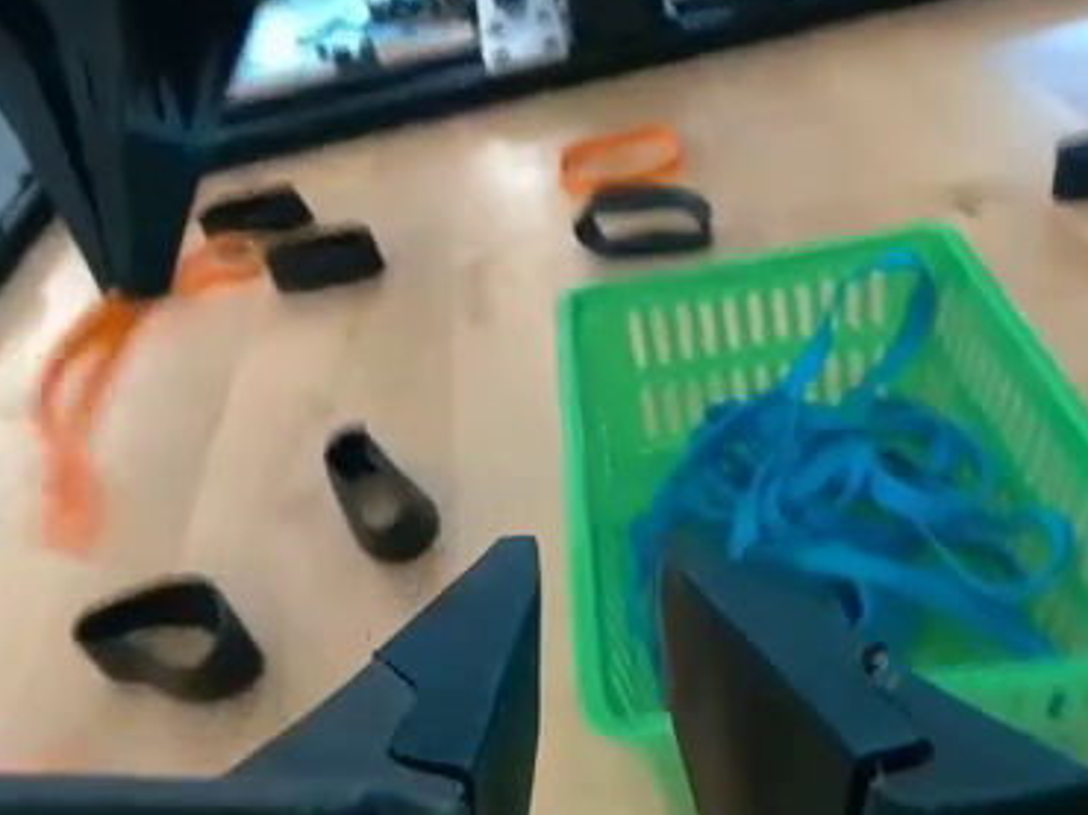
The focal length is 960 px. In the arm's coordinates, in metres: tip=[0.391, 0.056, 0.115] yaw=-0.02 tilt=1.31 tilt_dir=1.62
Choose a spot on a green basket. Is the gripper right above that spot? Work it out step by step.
Green basket: pixel (677, 339)
Spot straight below the gripper: below the image
Gap right in the image ≈ 0.021 m
Gap up in the image ≈ 0.169 m
Image right, in the arm's axes = (cos(yaw), sin(yaw)) = (cos(-0.02), sin(-0.02)) = (1.000, -0.020)
Image up, in the arm's axes = (-sin(yaw), cos(yaw)) = (0.020, 1.000)
Move = gap right × image right + gap up × image up = 0.021 × (1.000, -0.020) + 0.169 × (0.020, 1.000) = (0.024, 0.169) m
Target = tip + move = (0.391, 0.056) + (0.024, 0.169) = (0.415, 0.225) m
Distance to move = √(0.024² + 0.169²) = 0.171 m
Lined up (within 0.02 m)? 0.171 ≥ 0.02, so no
